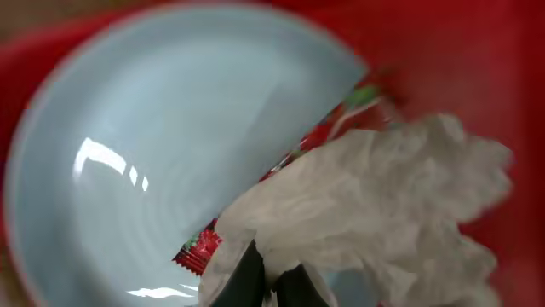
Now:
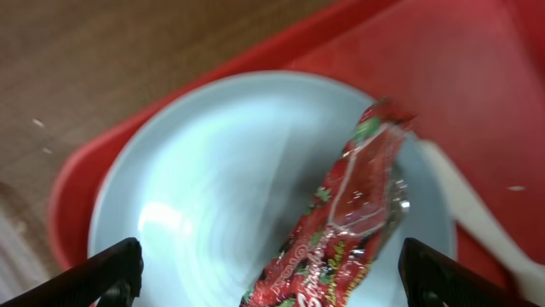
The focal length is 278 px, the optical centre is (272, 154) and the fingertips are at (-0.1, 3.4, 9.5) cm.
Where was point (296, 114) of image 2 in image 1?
[285, 71]
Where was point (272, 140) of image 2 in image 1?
[251, 94]
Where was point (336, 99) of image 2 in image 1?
[331, 64]
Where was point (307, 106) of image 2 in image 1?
[301, 63]
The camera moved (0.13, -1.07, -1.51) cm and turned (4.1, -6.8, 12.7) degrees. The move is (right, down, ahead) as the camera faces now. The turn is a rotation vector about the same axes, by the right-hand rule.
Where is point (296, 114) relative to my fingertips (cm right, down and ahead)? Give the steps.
Same point in image 1: (285, 71)
Lens distortion: small
Corrected for the turn = (285, 71) rotated by (-4.1, 6.8, -12.7) degrees = (301, 87)
Shift in y = 87 − 114 = -27 px
Pixels from centre = 87 − 154 = -67 px
Depth = (focal length × move down − pixels from centre × move ahead) ÷ shift = (278 × (-1.07) − (-67) × (-1.51)) ÷ (-27) = (-297.46 − 101.17) ÷ (-27) = -398.63 ÷ (-27) = 14.8 cm
Right of the camera = (x − centre x) × depth ÷ focal length = (296 − 272) × 14.8 ÷ 278 = 1.3 cm
Down from the camera = (y − centre y) × depth ÷ focal length = (114 − 154) × 14.8 ÷ 278 = -2.1 cm
Offset = (right, down, depth) − fingertips = (1.3, -2.1, 14.8) − (-0.1, 3.4, 9.5) = (1.4, -5.5, 5.3) cm
Between the fingers? no
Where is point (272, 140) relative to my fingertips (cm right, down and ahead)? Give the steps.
Same point in image 1: (251, 94)
Lens distortion: small
Corrected for the turn = (251, 94) rotated by (-4.1, 6.8, -12.7) degrees = (274, 117)
Shift in y = 117 − 140 = -23 px
Pixels from centre = 117 − 154 = -37 px
Depth = (focal length × move down − pixels from centre × move ahead) ÷ shift = (278 × (-1.07) − (-37) × (-1.51)) ÷ (-23) = (-297.46 − 55.87) ÷ (-23) = -353.33 ÷ (-23) = 15.4 cm
Right of the camera = (x − centre x) × depth ÷ focal length = (272 − 272) × 15.4 ÷ 278 = 0.0 cm
Down from the camera = (y − centre y) × depth ÷ focal length = (140 − 154) × 15.4 ÷ 278 = -0.8 cm
Offset = (right, down, depth) − fingertips = (0.0, -0.8, 15.4) − (-0.1, 3.4, 9.5) = (0.1, -4.2, 5.9) cm
Between the fingers? no
